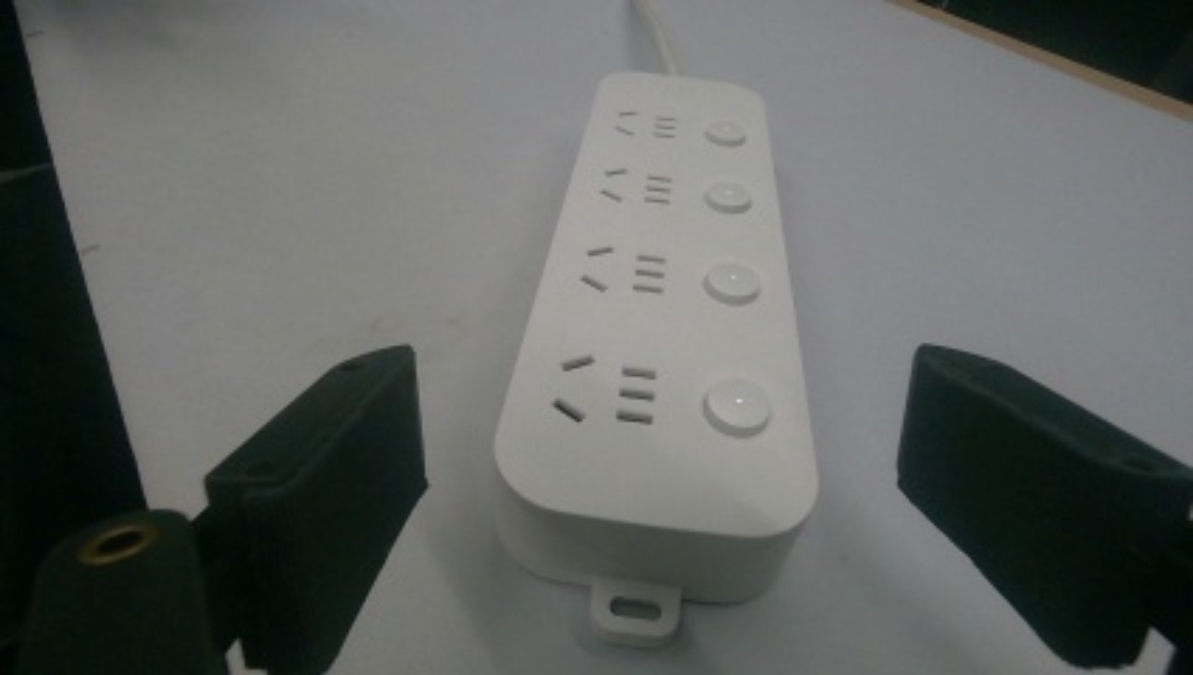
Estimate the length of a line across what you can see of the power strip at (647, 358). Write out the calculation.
True size ≈ 6.6 cm
Edges: (518, 364), (796, 353)
Size in pixels = √((796 - 518)² + (364 - 353)²) = 278 px
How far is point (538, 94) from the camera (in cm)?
30.2
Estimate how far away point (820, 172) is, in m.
0.271
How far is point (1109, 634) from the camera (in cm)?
6.5
